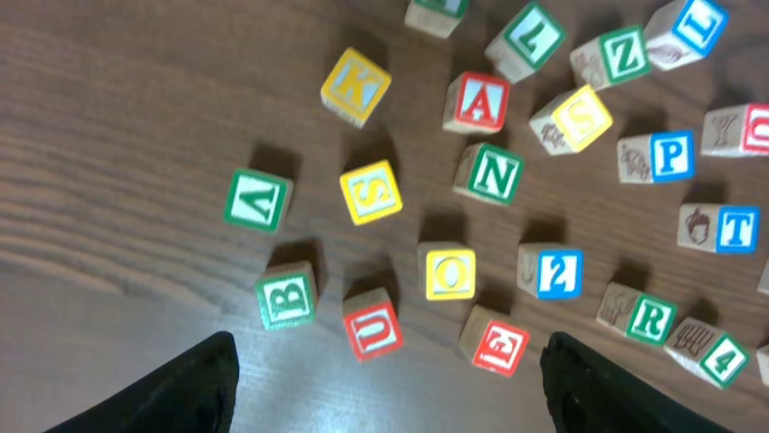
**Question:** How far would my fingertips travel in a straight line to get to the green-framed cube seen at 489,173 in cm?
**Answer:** 16.1 cm

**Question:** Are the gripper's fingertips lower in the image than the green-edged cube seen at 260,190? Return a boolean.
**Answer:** true

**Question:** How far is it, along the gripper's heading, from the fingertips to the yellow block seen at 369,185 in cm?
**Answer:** 13.9 cm

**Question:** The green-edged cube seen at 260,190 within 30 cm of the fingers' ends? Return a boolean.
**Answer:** true

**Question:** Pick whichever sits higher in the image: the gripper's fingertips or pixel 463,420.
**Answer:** the gripper's fingertips

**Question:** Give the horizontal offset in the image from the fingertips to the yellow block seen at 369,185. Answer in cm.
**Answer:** left: 1.0 cm

